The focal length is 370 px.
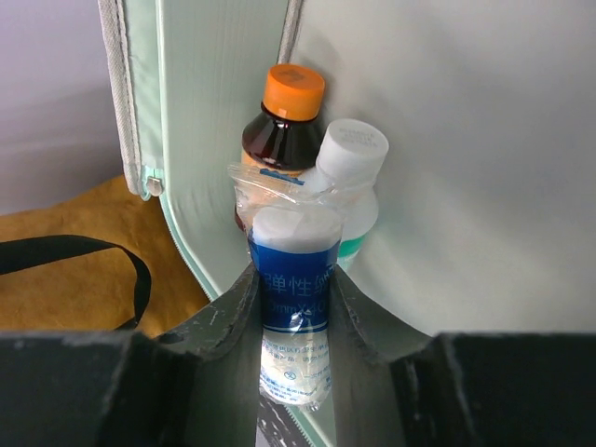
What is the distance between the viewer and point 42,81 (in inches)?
15.92

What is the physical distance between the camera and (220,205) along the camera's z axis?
9.61 inches

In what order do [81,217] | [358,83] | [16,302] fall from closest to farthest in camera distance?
1. [358,83]
2. [16,302]
3. [81,217]

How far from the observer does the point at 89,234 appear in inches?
17.01

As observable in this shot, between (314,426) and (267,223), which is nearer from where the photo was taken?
(267,223)

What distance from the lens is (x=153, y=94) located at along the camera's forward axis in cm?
18.1

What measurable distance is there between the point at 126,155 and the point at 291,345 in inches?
5.76

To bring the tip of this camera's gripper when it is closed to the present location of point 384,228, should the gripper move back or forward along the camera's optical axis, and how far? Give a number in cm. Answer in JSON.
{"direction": "forward", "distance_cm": 4.8}

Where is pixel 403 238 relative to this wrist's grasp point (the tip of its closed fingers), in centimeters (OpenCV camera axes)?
(5.5, -1.3, 4.1)

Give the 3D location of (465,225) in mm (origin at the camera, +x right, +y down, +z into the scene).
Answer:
(72, -1, 160)

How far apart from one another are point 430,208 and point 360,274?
0.072 metres

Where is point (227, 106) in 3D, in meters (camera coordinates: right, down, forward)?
(-0.042, -0.068, 0.205)

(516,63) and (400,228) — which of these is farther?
(400,228)

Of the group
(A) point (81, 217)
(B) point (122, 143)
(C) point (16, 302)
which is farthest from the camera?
(A) point (81, 217)

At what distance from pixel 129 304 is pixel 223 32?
1.155 ft

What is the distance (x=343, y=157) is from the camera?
6.09 inches

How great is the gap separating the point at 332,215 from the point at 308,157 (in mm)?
70

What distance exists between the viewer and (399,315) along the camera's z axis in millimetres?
212

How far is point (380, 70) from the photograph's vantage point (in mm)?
163

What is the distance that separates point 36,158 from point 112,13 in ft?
1.435

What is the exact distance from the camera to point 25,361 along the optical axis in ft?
0.108

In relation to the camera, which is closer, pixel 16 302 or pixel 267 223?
pixel 267 223

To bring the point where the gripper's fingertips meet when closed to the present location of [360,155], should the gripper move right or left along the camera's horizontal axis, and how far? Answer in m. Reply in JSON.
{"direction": "right", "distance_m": 0.026}

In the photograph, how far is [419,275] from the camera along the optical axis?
19.0 centimetres

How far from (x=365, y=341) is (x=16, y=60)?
0.469 m

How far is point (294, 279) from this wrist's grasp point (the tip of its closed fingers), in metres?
0.024

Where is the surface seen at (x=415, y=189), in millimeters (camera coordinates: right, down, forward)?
(54, -18, 173)
